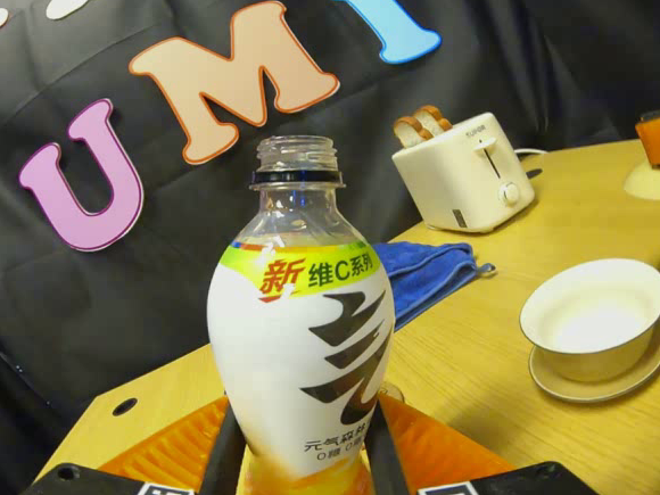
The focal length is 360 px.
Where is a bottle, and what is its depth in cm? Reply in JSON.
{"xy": [299, 299], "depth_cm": 9.1}
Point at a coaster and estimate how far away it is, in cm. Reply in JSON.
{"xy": [572, 390], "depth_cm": 14.6}
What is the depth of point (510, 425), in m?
0.161
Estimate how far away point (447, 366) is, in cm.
24.8
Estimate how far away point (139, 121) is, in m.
0.634
